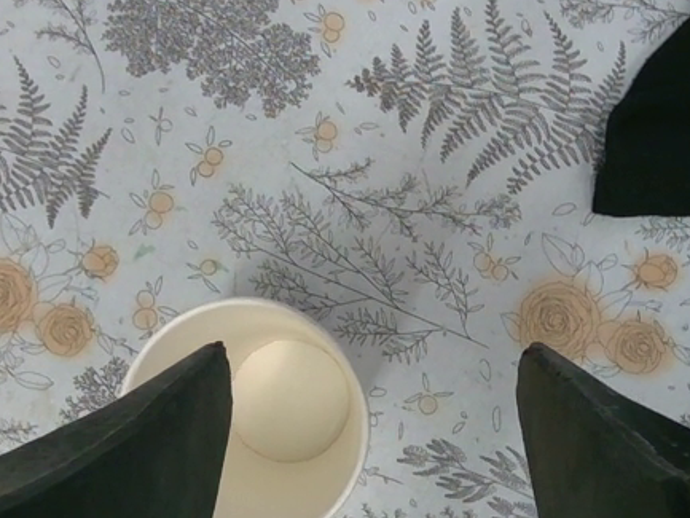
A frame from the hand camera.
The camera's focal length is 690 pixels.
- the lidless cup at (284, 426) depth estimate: 0.348 metres
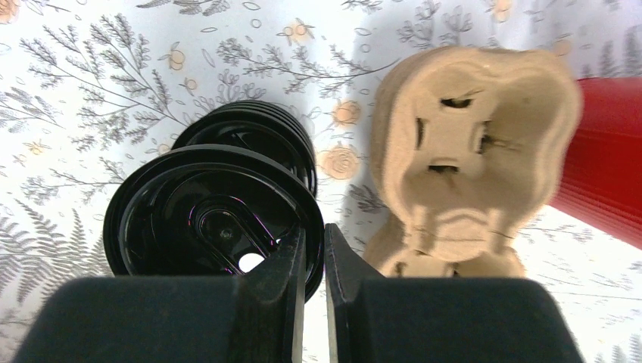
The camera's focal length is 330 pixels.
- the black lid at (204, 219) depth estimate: 0.143 metres
